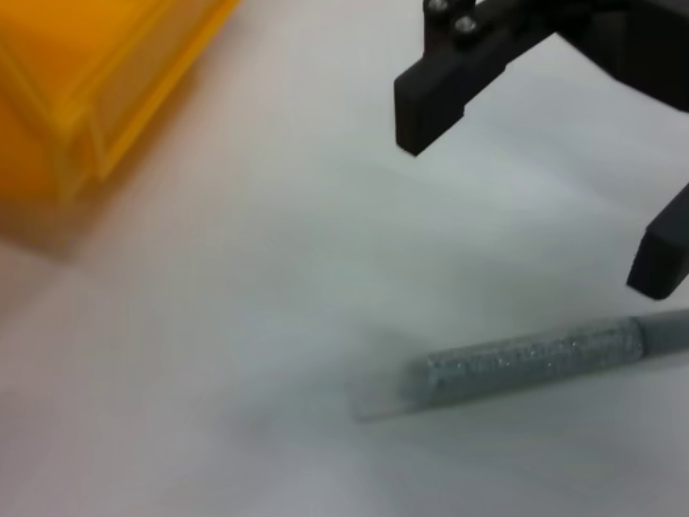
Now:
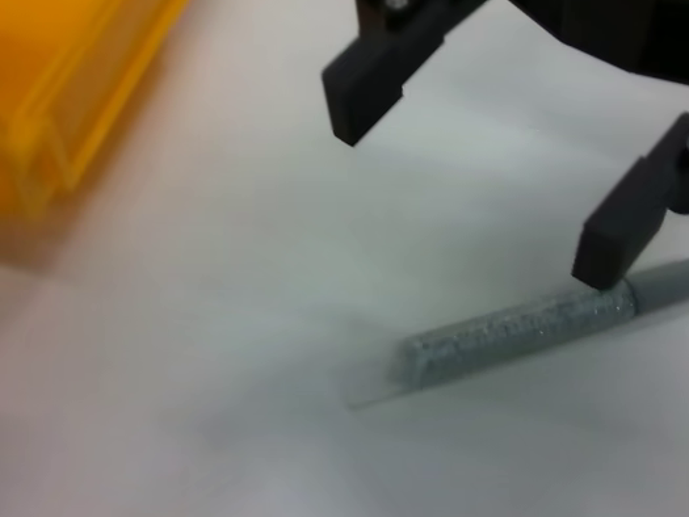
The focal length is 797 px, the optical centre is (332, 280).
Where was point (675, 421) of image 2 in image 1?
[678, 464]
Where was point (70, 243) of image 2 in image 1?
[93, 235]
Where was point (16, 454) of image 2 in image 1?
[20, 434]
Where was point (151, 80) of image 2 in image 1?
[186, 92]
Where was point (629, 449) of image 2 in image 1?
[632, 486]
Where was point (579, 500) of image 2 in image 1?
out of view
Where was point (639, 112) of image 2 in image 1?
[654, 167]
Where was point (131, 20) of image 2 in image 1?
[177, 28]
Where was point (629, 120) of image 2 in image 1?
[643, 174]
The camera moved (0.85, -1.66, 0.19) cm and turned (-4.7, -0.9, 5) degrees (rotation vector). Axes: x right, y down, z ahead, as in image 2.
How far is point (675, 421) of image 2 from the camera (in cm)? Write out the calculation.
Same point in image 1: (678, 464)
Lens distortion: small
Corrected for the turn = (678, 464) rotated by (4.7, 0.9, -5) degrees = (700, 366)
Shift in y = 366 − 421 = -55 px
Pixels from centre = 366 − 280 = 86 px
Depth = (focal length × move down − pixels from centre × move ahead) ÷ shift = (797 × (-1.66) − 86 × 0.19) ÷ (-55) = (-1323.02 − 16.34) ÷ (-55) = -1339.36 ÷ (-55) = 24.4 cm
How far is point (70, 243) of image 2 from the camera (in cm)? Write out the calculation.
Same point in image 1: (93, 235)
Lens distortion: small
Corrected for the turn = (93, 235) rotated by (4.7, 0.9, -5) degrees = (99, 190)
Shift in y = 190 − 243 = -53 px
Pixels from centre = 190 − 280 = -90 px
Depth = (focal length × move down − pixels from centre × move ahead) ÷ shift = (797 × (-1.66) − (-90) × 0.19) ÷ (-53) = (-1323.02 − (-17.1)) ÷ (-53) = -1305.92 ÷ (-53) = 24.6 cm
